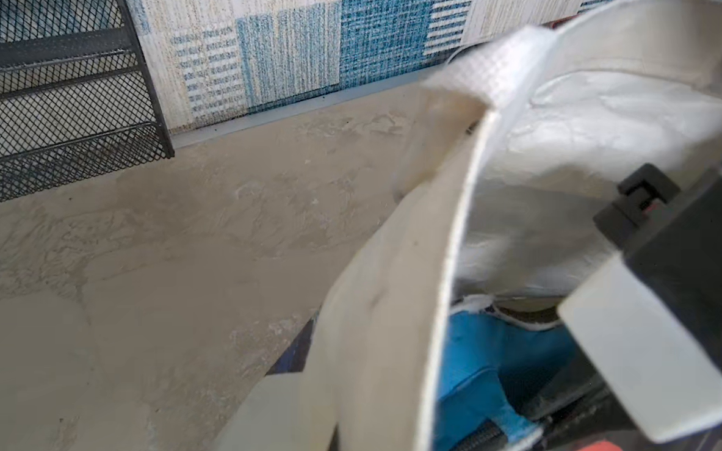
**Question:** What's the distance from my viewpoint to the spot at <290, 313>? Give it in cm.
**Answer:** It's about 36.5 cm away.

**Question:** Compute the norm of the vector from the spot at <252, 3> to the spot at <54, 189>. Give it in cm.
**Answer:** I'd say 26.3 cm.

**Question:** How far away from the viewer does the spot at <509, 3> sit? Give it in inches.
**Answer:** Depth: 23.5 in.

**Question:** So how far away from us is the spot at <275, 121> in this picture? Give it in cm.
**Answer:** Approximately 48.8 cm.

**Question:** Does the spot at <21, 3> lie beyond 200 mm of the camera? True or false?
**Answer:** true

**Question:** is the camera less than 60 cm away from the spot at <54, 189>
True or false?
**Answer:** true

